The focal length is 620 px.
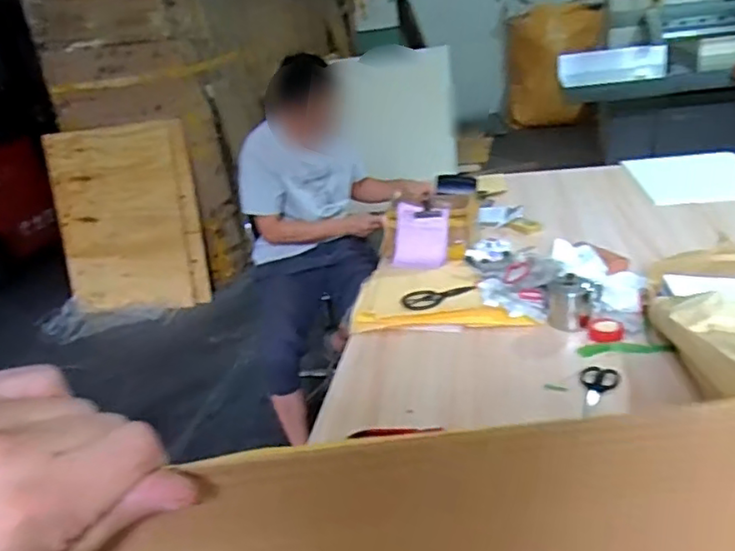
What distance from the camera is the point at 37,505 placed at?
0.692 feet

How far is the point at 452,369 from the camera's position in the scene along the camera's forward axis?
117.7 cm

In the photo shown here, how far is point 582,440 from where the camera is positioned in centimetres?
24.2

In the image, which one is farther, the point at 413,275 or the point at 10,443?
the point at 413,275

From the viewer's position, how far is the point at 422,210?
1556 millimetres

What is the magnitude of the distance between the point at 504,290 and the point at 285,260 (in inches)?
34.29

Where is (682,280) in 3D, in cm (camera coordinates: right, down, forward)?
(60.5, 0.9, 118.9)

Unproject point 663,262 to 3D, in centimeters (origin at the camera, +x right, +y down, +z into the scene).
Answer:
(63.2, -2.8, 132.3)

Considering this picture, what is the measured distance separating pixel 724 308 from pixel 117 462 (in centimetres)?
103.3

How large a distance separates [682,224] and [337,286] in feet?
3.325

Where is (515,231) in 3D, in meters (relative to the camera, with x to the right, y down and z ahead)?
(0.411, -0.122, 1.723)

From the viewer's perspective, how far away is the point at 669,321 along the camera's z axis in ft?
3.400

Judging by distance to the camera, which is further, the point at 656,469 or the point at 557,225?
the point at 557,225

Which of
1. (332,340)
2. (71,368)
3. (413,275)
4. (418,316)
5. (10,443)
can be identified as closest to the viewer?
(10,443)

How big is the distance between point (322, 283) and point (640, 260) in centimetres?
95.6

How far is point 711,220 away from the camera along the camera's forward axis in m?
1.623

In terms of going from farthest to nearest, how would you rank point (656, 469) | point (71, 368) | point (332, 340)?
point (71, 368) → point (332, 340) → point (656, 469)

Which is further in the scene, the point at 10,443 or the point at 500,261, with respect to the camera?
the point at 500,261

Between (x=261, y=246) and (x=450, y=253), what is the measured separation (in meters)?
0.687

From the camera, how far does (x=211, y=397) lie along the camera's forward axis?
2473 millimetres

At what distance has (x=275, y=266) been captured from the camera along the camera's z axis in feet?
6.584

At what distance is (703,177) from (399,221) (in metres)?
0.983

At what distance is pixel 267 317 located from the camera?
2.026 m
